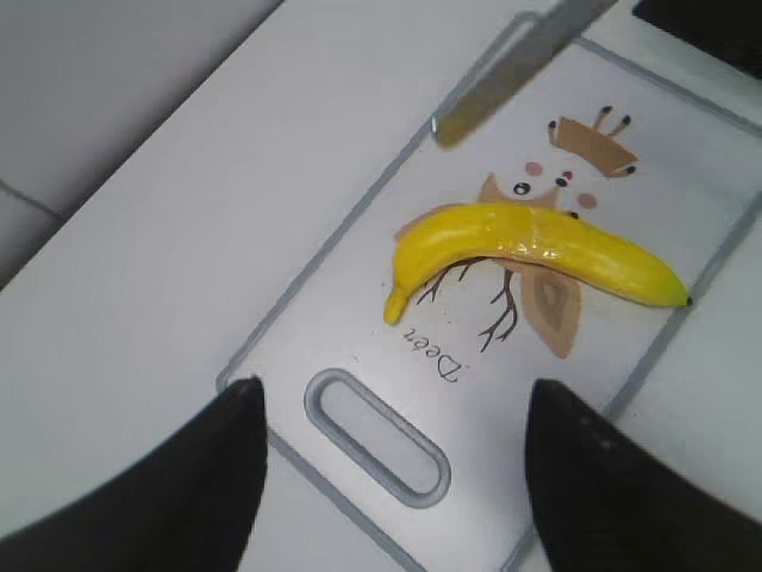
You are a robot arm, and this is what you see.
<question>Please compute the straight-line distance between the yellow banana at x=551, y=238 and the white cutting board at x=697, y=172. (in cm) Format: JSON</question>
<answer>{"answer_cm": 12.0}</answer>
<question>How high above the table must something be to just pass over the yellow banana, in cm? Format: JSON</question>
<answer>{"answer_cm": 3.7}</answer>
